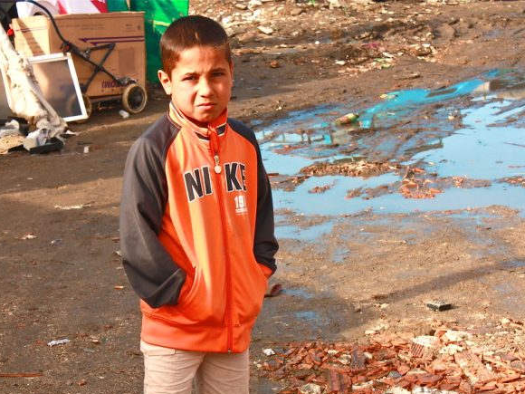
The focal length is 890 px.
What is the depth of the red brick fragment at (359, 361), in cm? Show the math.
Edges: (358, 348), (358, 370)
Actual size ≈ 11.9 cm
Size in the image = 370 - 348 = 22 px
Distance = focal length * actual size / size in the image = 890 * 11.9 / 22 = 481.4 cm
